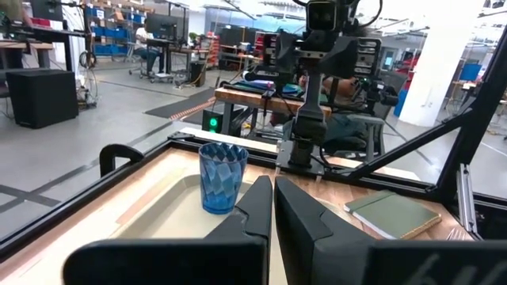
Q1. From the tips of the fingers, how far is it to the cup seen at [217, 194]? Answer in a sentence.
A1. Right now, the cup seen at [217, 194] is 34.4 centimeters from the gripper tips.

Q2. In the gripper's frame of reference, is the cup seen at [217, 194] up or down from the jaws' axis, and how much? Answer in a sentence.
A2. In gripper coordinates, the vertical correction needed to align with the cup seen at [217, 194] is 17.4 centimeters down.

